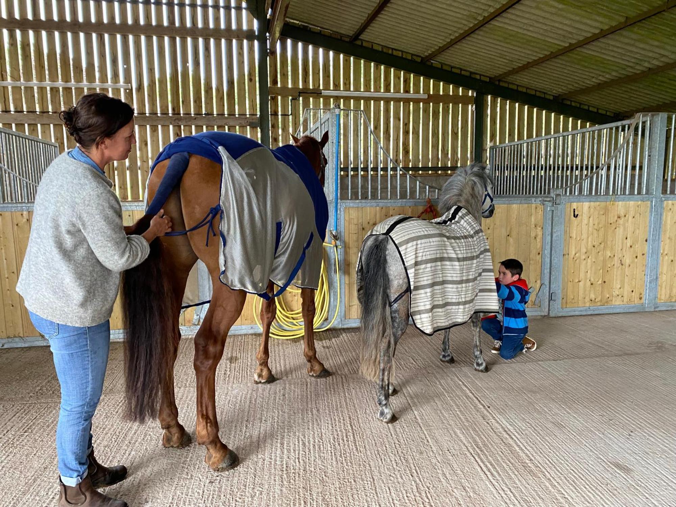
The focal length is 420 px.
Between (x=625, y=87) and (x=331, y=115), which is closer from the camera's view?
(x=331, y=115)

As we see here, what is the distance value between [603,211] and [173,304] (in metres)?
3.92

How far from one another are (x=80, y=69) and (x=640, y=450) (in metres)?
8.25

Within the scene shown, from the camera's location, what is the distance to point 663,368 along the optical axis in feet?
8.66

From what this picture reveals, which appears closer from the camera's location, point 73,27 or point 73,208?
point 73,208

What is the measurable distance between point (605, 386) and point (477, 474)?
1253 mm

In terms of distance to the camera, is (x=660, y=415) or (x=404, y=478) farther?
(x=660, y=415)

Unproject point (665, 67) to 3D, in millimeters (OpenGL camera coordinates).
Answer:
(5085, 2895, -6469)

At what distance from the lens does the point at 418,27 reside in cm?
692

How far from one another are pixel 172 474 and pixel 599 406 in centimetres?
207

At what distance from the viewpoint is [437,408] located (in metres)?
2.18

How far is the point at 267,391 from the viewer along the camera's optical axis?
94.4 inches

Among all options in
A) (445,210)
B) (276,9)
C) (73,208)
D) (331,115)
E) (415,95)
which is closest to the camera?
(73,208)

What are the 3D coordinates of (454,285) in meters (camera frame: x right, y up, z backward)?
(0.64, -0.18, -2.29)

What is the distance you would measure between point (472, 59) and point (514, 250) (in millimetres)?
5266

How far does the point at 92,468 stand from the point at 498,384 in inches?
81.4

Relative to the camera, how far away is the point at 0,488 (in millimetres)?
1559

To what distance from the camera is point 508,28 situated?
6.29 metres

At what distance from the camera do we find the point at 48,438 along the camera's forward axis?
190cm

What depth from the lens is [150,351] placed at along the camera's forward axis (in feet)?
5.08

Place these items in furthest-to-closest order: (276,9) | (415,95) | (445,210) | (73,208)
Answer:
(415,95), (276,9), (445,210), (73,208)

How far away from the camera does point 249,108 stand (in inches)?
280

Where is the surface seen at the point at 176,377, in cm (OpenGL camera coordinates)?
(-100, -77, -259)
